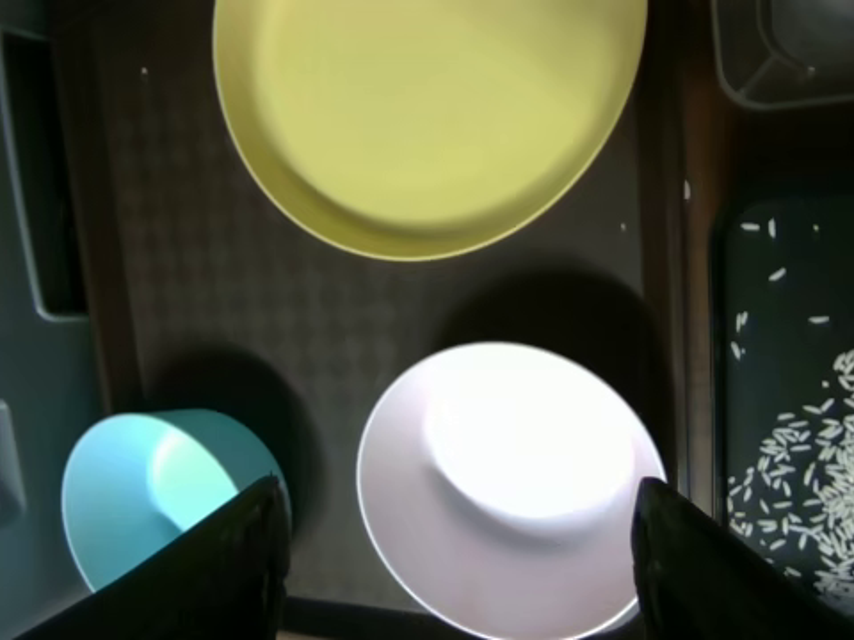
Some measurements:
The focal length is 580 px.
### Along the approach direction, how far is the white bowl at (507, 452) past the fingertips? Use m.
~0.140 m

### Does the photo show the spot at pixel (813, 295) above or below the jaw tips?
Above

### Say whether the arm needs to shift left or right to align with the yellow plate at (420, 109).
Left

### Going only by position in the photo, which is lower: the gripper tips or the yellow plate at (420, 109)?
The gripper tips

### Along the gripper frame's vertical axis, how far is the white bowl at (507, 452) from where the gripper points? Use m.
Down by 0.092 m

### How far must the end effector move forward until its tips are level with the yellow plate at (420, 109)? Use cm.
~19.4 cm

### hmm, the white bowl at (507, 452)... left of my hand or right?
Right

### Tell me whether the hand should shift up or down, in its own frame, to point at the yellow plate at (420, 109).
Up

